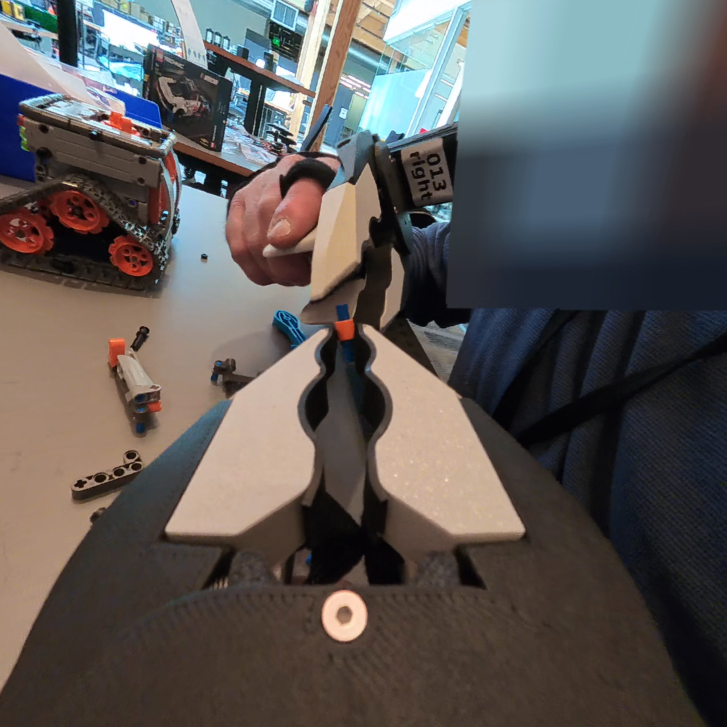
The distance from the camera to the spot at pixel (x=174, y=0) is 1570 millimeters.
Measured from the camera, the closer of the spot at pixel (x=50, y=349) and the spot at pixel (x=234, y=347) is the spot at pixel (x=50, y=349).
Measured in 3D, the distance from the spot at pixel (x=234, y=347) to the spot at pixel (x=50, y=349) is 125 millimeters.
